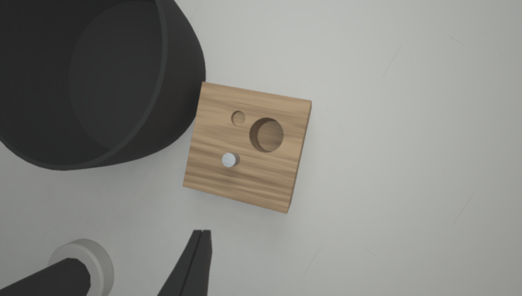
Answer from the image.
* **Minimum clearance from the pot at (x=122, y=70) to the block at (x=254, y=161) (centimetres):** 1.0
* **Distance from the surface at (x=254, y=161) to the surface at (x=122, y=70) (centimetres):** 21.7
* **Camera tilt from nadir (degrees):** 12
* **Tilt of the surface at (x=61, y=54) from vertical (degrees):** 12
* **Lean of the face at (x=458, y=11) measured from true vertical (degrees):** 90
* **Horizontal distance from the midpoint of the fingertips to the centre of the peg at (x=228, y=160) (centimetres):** 4.3
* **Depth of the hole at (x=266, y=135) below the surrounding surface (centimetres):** 3.9
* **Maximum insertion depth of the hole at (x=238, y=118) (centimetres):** 0.8
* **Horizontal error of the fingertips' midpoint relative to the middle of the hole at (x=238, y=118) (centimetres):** 7.0
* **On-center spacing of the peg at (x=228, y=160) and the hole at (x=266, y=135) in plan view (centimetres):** 4.1
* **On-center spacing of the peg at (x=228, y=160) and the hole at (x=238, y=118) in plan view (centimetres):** 4.1
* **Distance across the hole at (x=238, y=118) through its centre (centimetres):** 1.5
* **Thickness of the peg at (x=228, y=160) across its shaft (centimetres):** 1.3
